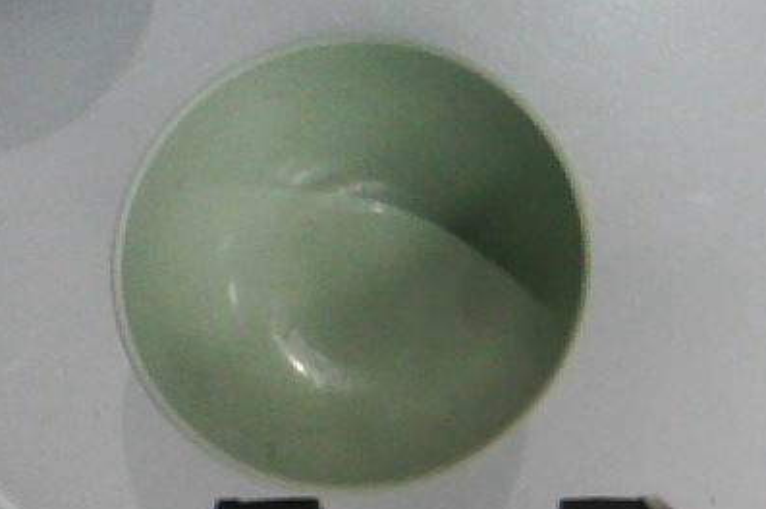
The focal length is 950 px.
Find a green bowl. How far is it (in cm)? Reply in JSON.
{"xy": [350, 251], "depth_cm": 32.6}
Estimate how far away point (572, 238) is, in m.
0.270
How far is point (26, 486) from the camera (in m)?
0.319
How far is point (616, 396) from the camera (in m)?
0.316
